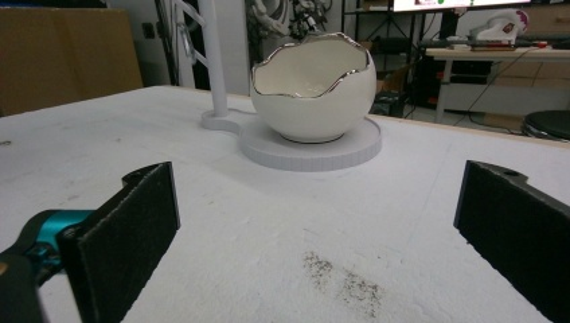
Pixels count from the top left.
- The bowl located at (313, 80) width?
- 12.3 cm.
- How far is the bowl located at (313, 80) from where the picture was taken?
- 35.8 cm.
